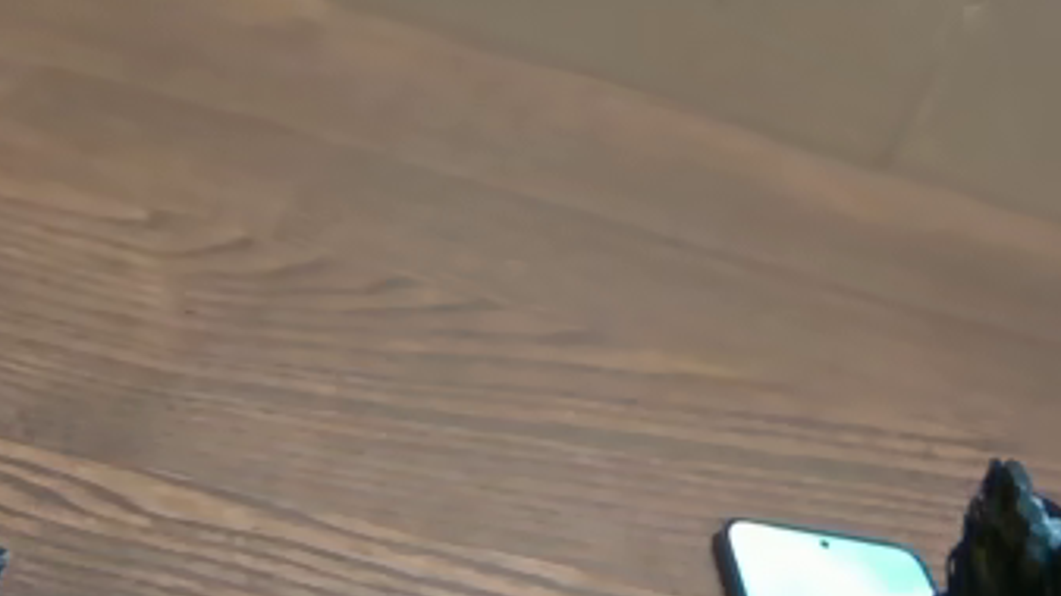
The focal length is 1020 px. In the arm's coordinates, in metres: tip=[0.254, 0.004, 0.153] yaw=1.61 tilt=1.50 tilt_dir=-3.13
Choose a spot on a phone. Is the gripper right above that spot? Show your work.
Phone: at (833, 594)
Spot straight below the gripper: below the image
Offset right in the image ≈ 0.169 m
Offset up in the image ≈ 0.147 m
Image right, in the arm's axes = (cos(yaw), sin(yaw)) = (cos(1.61), sin(1.61)) = (-0.039, 0.999)
Image up, in the arm's axes = (-sin(yaw), cos(yaw)) = (-0.999, -0.039)
Move = offset right * image right + offset up * image up = 0.169 * (-0.039, 0.999) + 0.147 * (-0.999, -0.039) = (-0.153, 0.163) m
Target = tip + move = (0.254, 0.004) + (-0.153, 0.163) = (0.101, 0.167) m
Distance to move = sqrt((-0.153)^2 + 0.163^2) = 0.224 m
Lined up (within 0.02 m)? 0.224 >= 0.02, so no
